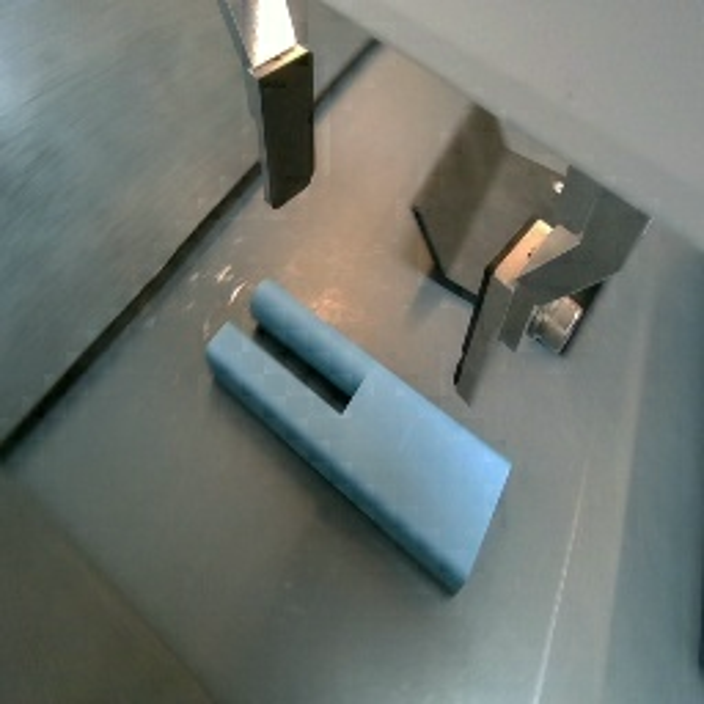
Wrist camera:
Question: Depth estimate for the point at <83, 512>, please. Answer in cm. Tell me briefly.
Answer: I'd estimate 20.3 centimetres.

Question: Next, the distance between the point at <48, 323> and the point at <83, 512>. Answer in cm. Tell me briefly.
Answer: It's about 7.8 centimetres.

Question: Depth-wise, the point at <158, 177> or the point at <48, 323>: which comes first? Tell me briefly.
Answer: The point at <48, 323>, it seems.

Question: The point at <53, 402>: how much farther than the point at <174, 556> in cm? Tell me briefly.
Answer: Roughly 3.3 centimetres.

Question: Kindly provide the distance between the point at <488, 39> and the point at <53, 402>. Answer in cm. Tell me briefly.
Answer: Around 24.8 centimetres, point to point.

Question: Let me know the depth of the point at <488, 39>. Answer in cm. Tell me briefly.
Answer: The camera is 6.3 centimetres from the point at <488, 39>.

